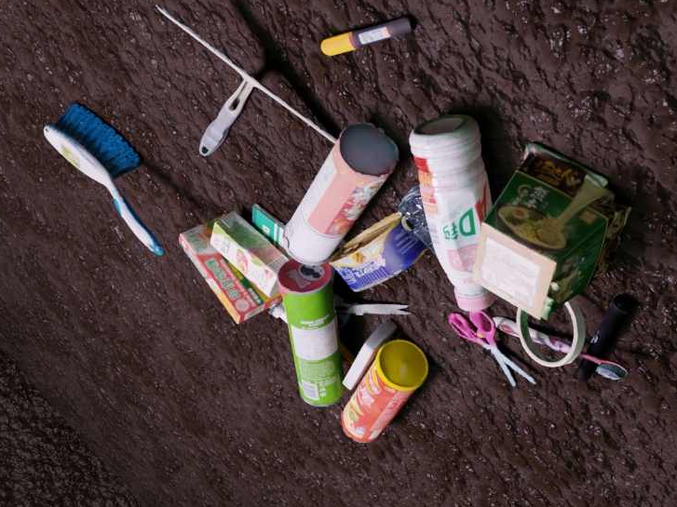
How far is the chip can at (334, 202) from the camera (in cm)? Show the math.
Opposite edges: (381, 128), (300, 263)
Actual size parallel to the image plane ≈ 18.1 cm
Apparent size = √((381 − 300)² + (263 − 128)²) = 157 px
Focal length ≈ 850 px
Depth = focal length × actual size ÷ apparent size = 850 × 18.1 ÷ 157 = 98.0 cm
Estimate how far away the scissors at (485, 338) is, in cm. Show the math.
Opposite edges: (459, 313), (534, 384)
Actual size parallel to the image plane ≈ 12.3 cm
Apparent size = √((534 − 459)² + (384 − 313)²) = 103 px
Depth = focal length × actual size ÷ apparent size = 850 × 12.3 ÷ 103 = 101.5 cm
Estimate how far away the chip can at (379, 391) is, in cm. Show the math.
Opposite edges: (415, 344), (351, 439)
Actual size parallel to the image plane ≈ 16.0 cm
Apparent size = √((415 − 351)² + (439 − 344)²) = 115 px
Depth = focal length × actual size ÷ apparent size = 850 × 16.0 ÷ 115 = 118.3 cm
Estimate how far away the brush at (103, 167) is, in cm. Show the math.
Opposite edges: (47, 125), (163, 252)
Actual size parallel to the image plane ≈ 26.2 cm
Apparent size = √((163 − 47)² + (252 − 125)²) = 172 px
Depth = focal length × actual size ÷ apparent size = 850 × 26.2 ÷ 172 = 129.5 cm
